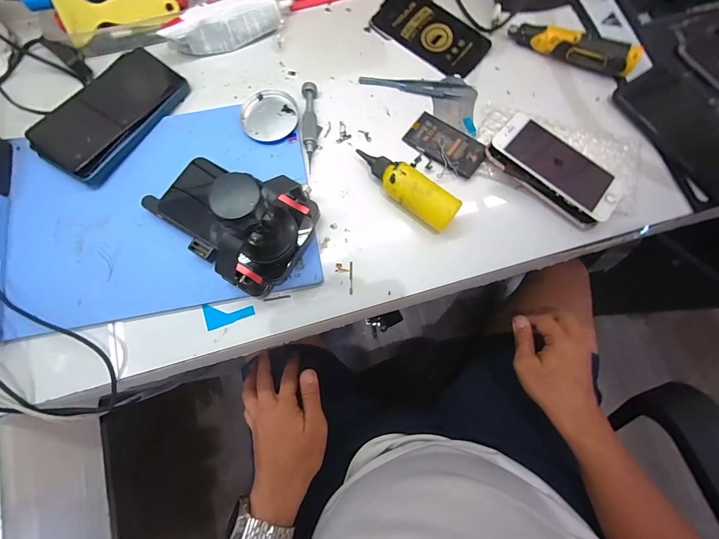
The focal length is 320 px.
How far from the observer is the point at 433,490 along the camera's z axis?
0.315 meters

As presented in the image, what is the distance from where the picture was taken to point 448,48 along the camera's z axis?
1.298ft

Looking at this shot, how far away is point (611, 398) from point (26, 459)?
4.823 ft

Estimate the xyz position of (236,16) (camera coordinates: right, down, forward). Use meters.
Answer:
(-0.140, -0.288, 0.369)

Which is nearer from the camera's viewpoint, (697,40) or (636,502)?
(636,502)

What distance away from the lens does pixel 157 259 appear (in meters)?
0.333

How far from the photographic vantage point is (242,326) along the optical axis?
31.9 cm

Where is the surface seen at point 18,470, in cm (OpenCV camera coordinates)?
(-31.9, 18.8, 30.3)

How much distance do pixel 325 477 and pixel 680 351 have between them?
49.93 inches

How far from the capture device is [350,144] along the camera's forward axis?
366 millimetres

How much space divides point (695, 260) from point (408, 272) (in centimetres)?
65.1

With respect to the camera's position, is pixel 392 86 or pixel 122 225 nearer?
pixel 122 225

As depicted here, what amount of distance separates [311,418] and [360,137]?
1.073 feet

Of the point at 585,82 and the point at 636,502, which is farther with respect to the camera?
the point at 585,82

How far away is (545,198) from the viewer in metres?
0.332

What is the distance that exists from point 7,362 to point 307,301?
0.291 metres

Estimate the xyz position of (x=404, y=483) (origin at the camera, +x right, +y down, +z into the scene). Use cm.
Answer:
(4.6, 21.9, 33.2)

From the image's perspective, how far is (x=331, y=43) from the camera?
1.310 feet

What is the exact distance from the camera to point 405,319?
1089mm

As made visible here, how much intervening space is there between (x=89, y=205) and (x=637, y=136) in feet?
1.956

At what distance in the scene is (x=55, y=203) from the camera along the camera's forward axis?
0.342 m
